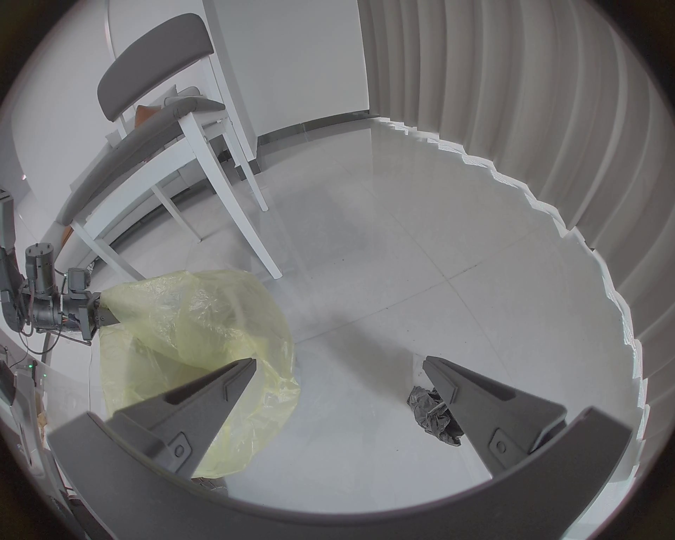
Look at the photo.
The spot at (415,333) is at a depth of 362 millimetres.
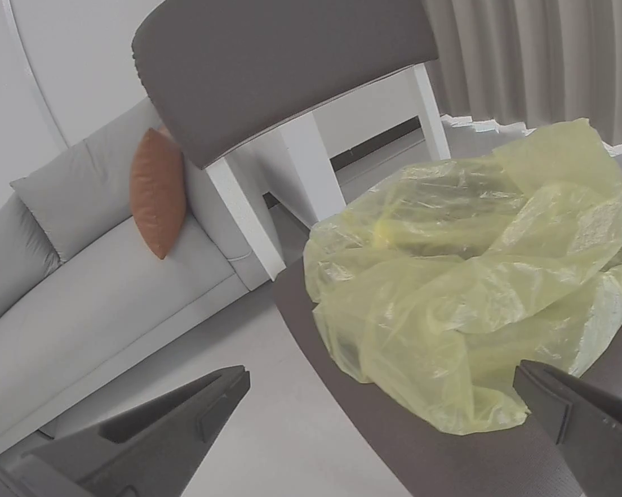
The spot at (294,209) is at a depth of 1313 millimetres.
